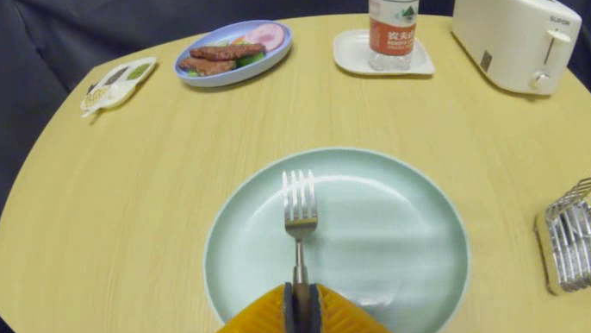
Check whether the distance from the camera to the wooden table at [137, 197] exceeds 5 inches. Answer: yes
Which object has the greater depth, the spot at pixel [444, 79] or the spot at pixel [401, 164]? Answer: spot at pixel [444, 79]
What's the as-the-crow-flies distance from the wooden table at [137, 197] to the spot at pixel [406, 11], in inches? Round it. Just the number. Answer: 16
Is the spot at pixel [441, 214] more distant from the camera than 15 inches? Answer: no
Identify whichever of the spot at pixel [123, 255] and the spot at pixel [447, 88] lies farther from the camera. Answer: spot at pixel [447, 88]
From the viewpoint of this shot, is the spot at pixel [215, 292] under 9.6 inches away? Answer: yes
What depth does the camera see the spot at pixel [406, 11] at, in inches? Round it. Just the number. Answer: 10
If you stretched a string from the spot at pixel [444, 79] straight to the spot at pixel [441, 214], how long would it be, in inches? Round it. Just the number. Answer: 10
